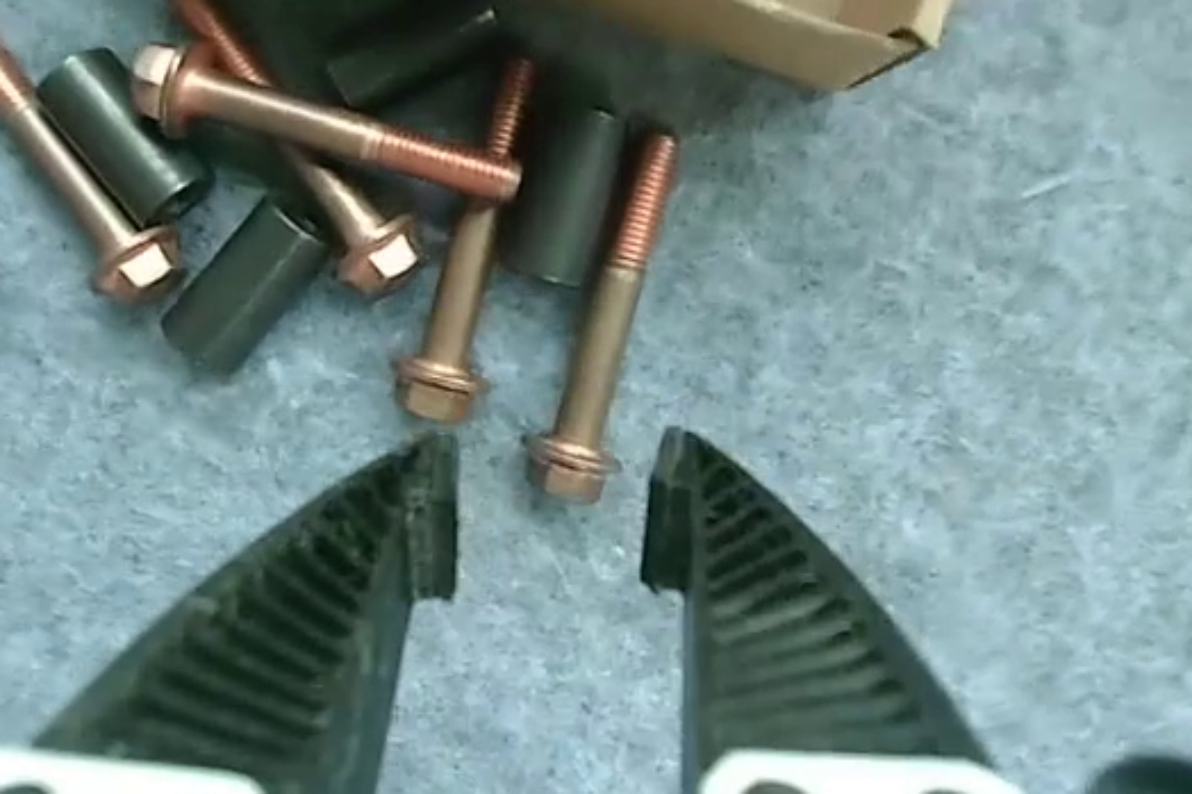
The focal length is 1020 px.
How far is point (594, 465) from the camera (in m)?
0.20
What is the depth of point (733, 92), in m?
0.21
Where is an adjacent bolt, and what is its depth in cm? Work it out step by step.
Location: (174, 87)
Edge pixels: (135, 79), (501, 202)
Size in pixels = √((501 - 135)² + (202 - 79)²) = 386 px
Physical size ≈ 7.3 cm
Depth = focal length × physical size / size in pixels = 1020 × 7.3 / 386 = 19.3 cm
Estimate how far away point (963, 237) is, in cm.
21.0
